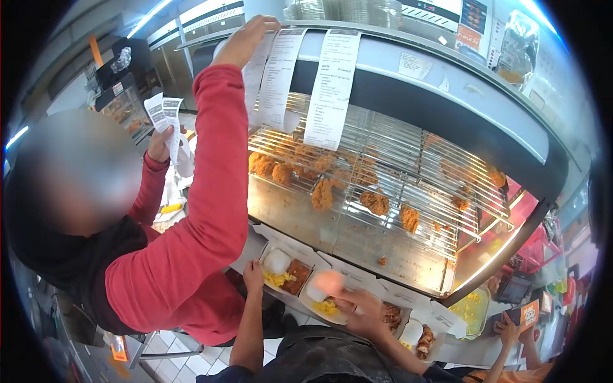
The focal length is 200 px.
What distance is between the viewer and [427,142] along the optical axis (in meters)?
0.404

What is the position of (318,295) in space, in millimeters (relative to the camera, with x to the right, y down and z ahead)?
(48, 310, 569)

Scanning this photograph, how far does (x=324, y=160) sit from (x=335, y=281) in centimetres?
40.7

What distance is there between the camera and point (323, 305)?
55.7cm

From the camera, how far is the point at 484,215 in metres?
0.390

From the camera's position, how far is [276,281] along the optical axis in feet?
1.997

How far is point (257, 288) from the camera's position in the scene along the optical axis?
52.2 cm

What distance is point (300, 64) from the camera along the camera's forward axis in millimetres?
271

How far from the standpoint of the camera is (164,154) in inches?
15.25

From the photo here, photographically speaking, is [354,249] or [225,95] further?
[354,249]

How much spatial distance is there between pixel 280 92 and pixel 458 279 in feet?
2.449

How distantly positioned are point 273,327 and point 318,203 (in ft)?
2.238

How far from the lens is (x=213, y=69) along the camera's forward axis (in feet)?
0.681

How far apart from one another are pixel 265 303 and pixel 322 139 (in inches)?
49.09

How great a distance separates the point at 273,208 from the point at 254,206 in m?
0.071

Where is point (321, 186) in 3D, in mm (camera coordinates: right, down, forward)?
(53, -33, 578)

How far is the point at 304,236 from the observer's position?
57.8 centimetres

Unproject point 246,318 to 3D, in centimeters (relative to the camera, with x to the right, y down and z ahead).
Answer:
(-15.2, 32.4, 43.9)

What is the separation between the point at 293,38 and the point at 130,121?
5.440 ft
